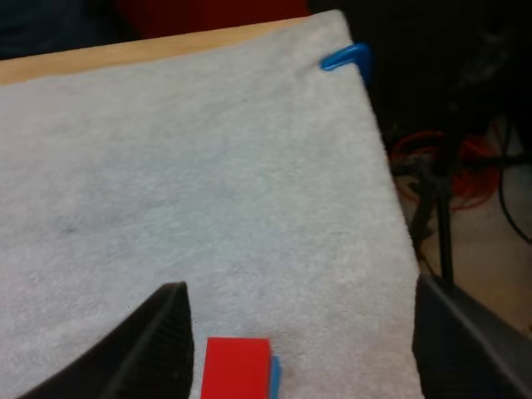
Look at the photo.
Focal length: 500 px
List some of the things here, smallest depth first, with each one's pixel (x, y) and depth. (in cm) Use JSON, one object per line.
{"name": "red block", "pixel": [235, 368], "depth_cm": 31.5}
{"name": "blue block", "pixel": [276, 370], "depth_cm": 36.5}
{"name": "blue plastic clamp", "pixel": [360, 55], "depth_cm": 55.4}

